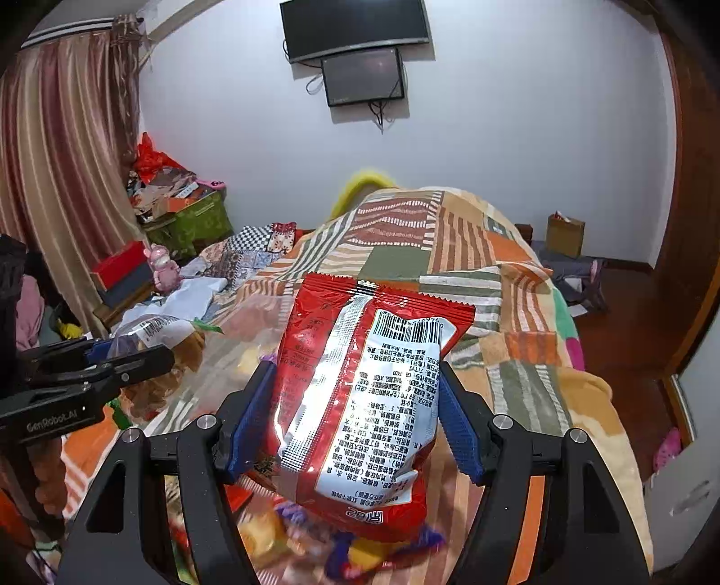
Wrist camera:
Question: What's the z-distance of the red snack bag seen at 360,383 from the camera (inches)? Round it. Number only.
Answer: 4

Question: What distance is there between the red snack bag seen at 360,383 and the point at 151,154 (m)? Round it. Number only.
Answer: 2.29

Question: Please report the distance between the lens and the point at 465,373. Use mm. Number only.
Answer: 286

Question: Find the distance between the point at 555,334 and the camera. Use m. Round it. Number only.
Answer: 0.26

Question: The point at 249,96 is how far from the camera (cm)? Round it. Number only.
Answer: 124

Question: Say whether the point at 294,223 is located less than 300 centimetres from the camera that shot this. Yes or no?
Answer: Yes.

